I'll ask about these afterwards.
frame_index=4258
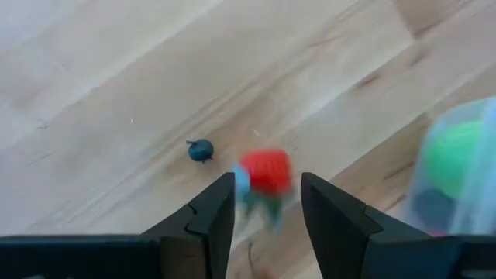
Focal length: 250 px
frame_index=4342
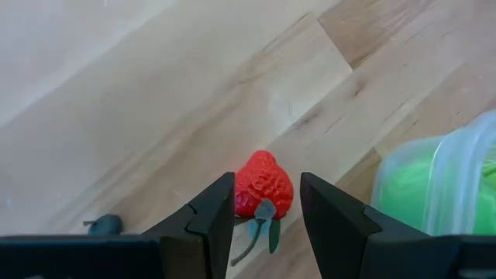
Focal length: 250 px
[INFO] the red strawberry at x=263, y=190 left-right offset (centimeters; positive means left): 0.3
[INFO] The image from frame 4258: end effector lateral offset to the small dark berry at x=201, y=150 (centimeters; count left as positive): 3.9
